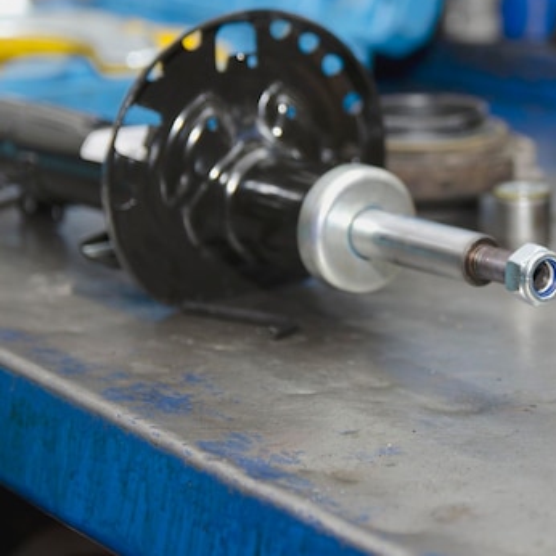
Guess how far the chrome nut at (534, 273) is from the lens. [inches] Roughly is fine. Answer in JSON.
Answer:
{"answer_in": 32}
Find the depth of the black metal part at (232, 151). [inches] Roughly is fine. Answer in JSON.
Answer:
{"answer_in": 38}
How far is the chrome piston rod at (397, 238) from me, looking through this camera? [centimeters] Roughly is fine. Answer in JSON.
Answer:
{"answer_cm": 89}
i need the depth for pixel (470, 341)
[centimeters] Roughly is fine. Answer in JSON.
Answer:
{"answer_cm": 93}
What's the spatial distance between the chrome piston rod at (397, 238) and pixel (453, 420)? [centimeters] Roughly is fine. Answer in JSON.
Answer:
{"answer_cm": 10}
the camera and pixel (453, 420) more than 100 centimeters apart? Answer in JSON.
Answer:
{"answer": false}
